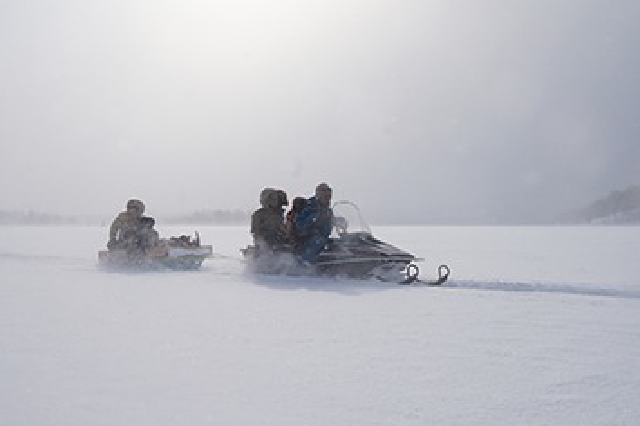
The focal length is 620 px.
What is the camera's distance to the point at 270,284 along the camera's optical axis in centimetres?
1100

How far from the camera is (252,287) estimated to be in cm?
1039

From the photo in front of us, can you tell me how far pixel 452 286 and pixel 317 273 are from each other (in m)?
2.78

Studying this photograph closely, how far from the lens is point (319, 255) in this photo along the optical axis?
1213 centimetres

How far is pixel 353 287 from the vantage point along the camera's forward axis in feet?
34.7

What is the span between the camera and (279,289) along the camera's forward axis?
10.1 metres

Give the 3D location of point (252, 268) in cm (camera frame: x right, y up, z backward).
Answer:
(-146, -120, -1308)

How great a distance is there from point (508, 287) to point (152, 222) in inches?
327

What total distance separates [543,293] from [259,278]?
17.2ft

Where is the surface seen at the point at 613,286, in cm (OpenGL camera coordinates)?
(515, -131, -1096)

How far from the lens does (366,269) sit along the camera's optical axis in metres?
11.9

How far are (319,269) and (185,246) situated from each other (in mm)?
3693

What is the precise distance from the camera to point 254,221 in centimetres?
1283

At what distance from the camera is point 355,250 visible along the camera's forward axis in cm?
1199

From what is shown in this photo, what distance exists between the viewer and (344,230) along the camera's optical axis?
12.6 meters

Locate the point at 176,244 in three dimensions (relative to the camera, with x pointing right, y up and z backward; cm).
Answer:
(-335, -75, -1416)
